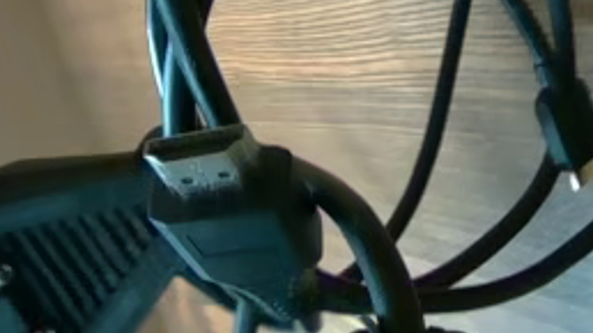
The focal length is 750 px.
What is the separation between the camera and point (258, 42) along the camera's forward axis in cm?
39.2

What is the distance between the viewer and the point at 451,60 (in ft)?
0.819

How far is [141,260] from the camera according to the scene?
0.666ft

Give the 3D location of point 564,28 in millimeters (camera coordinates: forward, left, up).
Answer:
(188, -71, 36)

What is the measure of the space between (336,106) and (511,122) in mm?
115

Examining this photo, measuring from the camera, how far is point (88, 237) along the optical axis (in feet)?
0.663

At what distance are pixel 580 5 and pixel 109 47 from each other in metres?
0.507

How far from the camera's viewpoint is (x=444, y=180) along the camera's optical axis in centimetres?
29.6

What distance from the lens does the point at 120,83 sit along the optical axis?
2.144ft

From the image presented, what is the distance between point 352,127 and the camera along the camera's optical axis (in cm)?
34.3

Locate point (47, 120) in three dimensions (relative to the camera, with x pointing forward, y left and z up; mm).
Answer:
(825, 255, 51)

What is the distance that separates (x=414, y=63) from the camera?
0.282 meters

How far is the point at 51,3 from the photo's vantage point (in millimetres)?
765

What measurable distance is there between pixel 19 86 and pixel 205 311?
0.308 metres

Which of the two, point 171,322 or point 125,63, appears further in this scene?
point 171,322

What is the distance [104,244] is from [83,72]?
1.911 ft

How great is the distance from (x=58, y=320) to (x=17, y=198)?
0.107ft

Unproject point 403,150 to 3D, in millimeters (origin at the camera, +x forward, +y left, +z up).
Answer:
(313, -46, 7)

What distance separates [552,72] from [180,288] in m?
0.625
